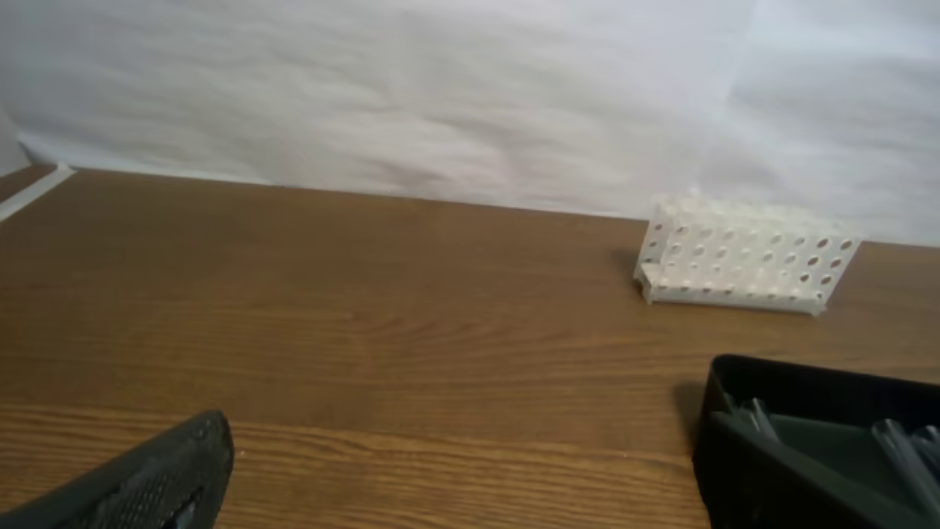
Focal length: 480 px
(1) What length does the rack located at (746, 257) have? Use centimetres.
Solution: 19.4 centimetres
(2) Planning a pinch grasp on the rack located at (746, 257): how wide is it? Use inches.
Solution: 4.0 inches
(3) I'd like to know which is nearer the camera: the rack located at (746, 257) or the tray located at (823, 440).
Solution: The tray
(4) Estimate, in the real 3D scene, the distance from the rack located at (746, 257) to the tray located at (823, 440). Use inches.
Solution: 7.0 inches
